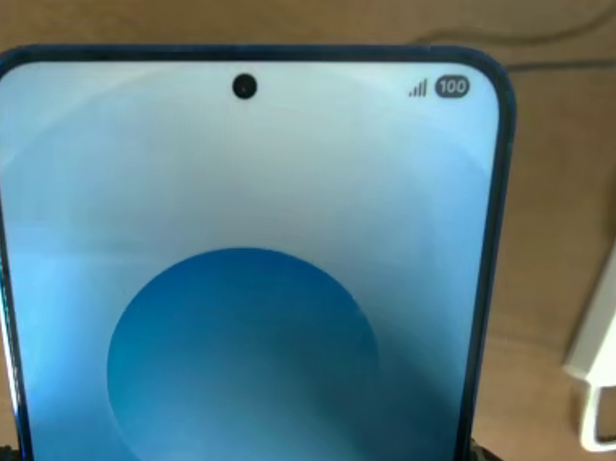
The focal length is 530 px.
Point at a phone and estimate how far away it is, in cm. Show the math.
Pixel: (242, 192)
Opposite edges: (0, 314), (485, 314)
Apparent span = 485 - 0 = 485 px
Physical span ≈ 7.5 cm
Depth = focal length · physical span / apparent span = 530 · 7.5 / 485 = 8.2 cm
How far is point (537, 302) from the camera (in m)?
0.444
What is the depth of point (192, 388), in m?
0.086
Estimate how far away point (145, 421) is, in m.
0.087
